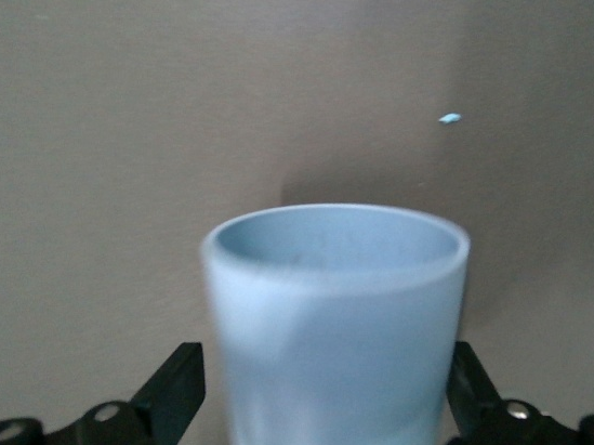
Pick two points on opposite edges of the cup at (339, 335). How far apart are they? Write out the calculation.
Actual size ≈ 7.3 cm
Edges: (218, 335), (454, 335)
Size in pixels = 454 - 218 = 236 px
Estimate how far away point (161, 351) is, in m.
0.177
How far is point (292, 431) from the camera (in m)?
0.111
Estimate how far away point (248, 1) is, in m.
0.163
